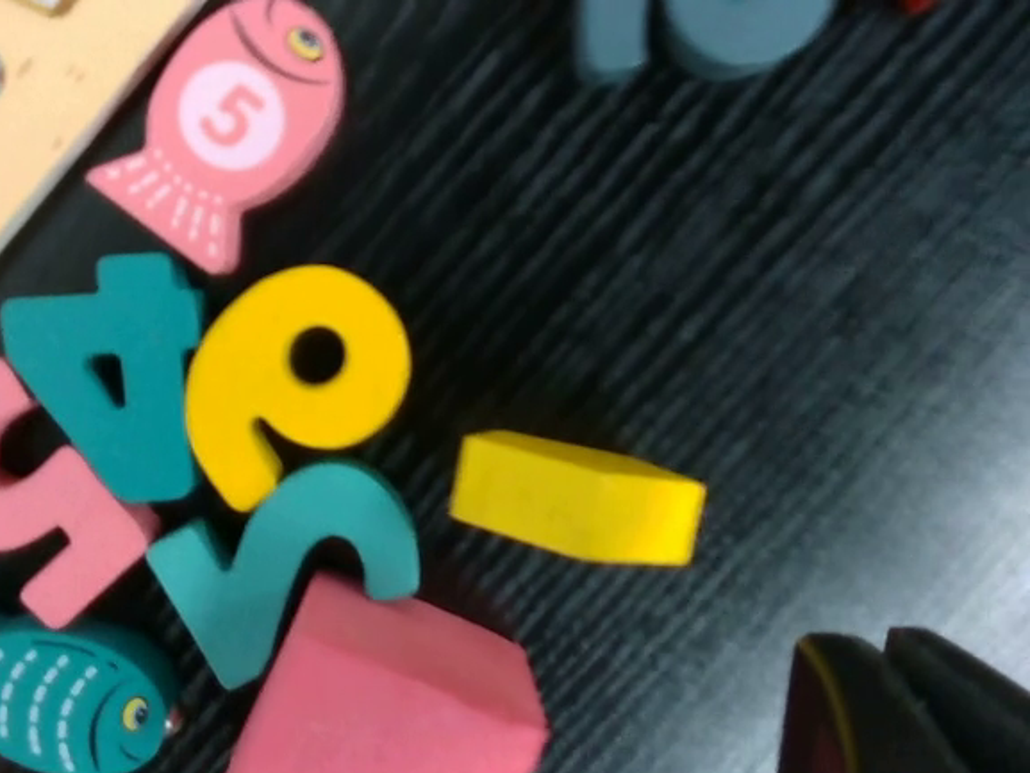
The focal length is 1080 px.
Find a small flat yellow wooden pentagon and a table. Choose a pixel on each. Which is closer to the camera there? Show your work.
Small flat yellow wooden pentagon: pixel (575, 497), depth: about 14.7 cm
Table: pixel (816, 270), depth: about 17.2 cm
Depths: 14.7 < 17.2
Answer: small flat yellow wooden pentagon
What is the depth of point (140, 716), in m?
0.167
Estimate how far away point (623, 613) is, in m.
0.177
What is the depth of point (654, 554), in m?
0.150
